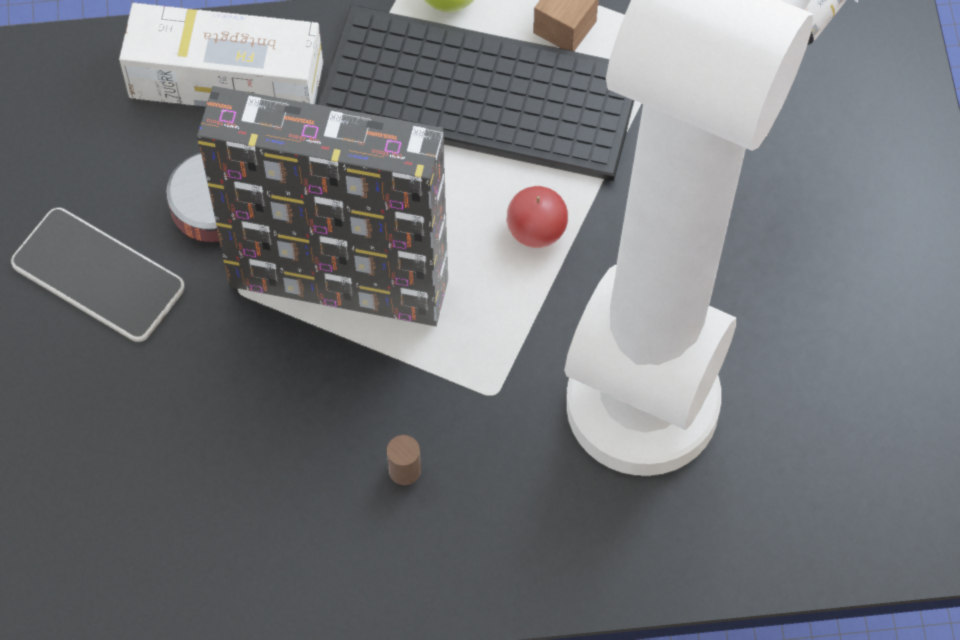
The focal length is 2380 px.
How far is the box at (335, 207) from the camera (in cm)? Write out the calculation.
True size ~ 21.6 cm
Edges: (207, 184), (446, 228)
Apparent size = sqrt((446 - 207)**2 + (228 - 184)**2) = 243 px
Depth = focal length * true size / apparent size = 2380 * 21.6 / 243 = 211.6 cm
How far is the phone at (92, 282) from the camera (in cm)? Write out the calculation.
True size ~ 7.5 cm
Edges: (78, 306), (117, 241)
Apparent size = sqrt((117 - 78)**2 + (306 - 241)**2) = 76 px
Depth = focal length * true size / apparent size = 2380 * 7.5 / 76 = 234.9 cm
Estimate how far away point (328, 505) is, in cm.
216.2
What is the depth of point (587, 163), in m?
2.303
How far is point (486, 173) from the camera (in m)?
2.315
